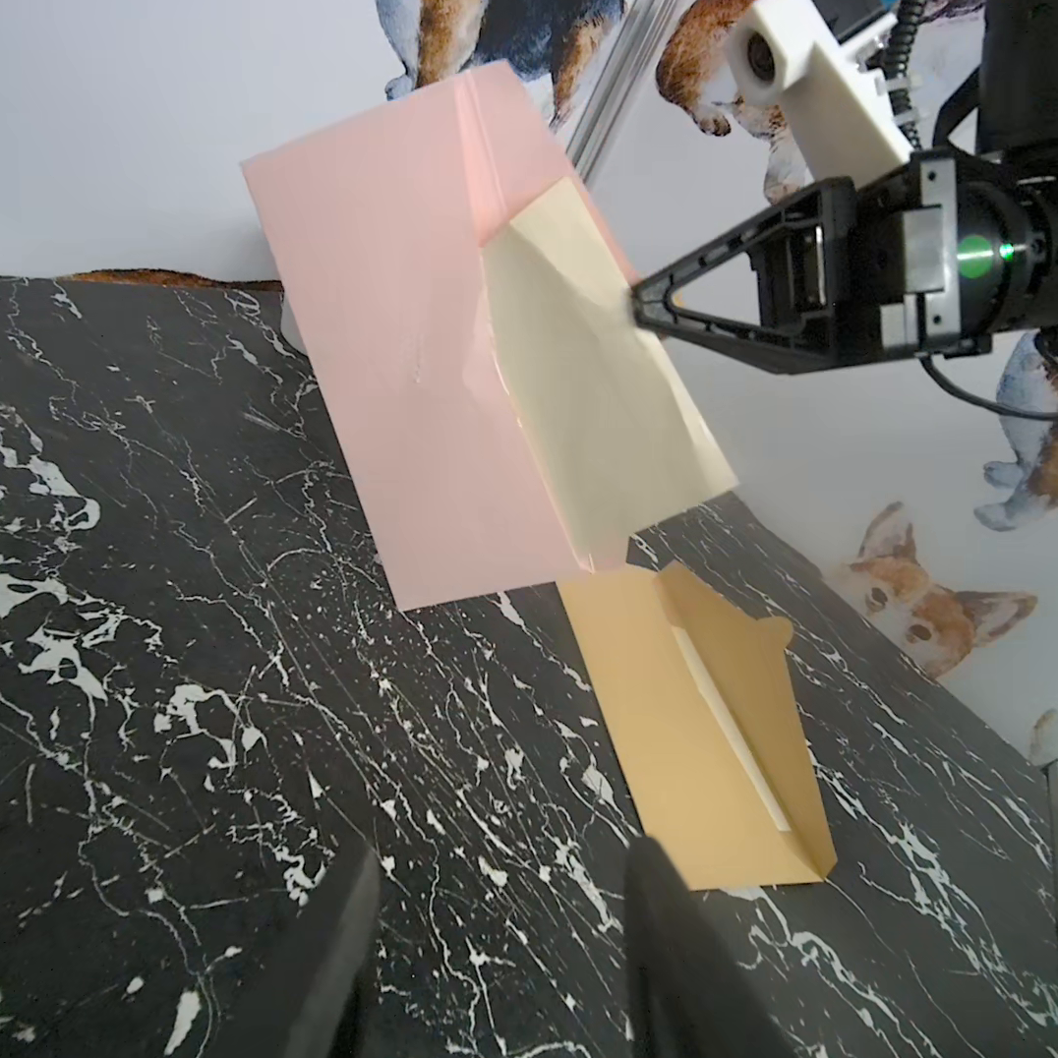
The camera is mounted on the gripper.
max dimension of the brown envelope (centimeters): 20.6
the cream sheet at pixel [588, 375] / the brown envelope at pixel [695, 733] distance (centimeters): 24.0
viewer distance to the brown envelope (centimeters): 39.7
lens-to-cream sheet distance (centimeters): 25.8
